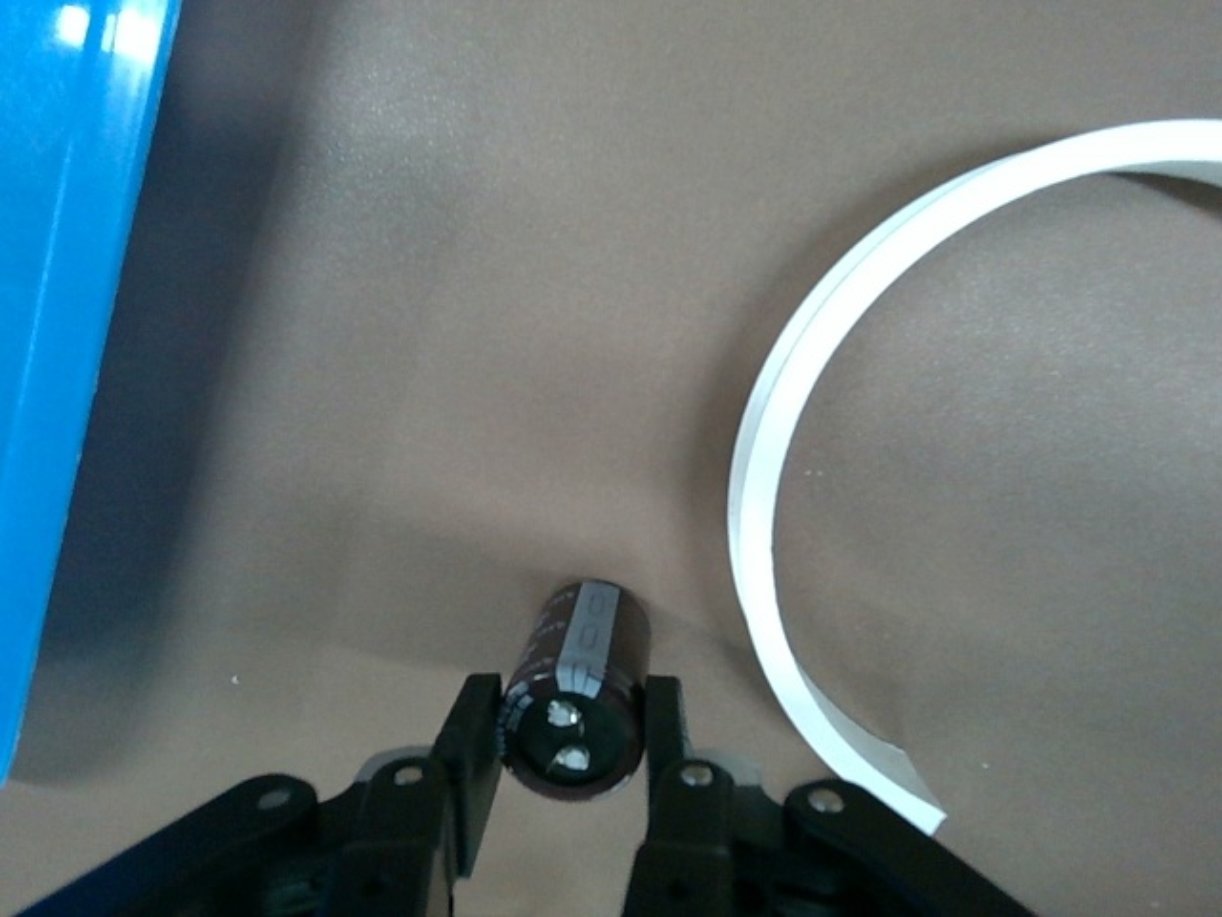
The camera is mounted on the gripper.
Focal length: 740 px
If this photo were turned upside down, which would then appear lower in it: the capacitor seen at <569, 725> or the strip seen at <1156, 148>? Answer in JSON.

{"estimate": "the strip"}

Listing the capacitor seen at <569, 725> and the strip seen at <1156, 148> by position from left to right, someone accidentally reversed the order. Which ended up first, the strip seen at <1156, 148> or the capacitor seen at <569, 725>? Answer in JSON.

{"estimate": "the strip"}

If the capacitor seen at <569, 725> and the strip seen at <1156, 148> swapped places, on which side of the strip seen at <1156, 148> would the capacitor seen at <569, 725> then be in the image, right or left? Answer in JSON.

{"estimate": "right"}

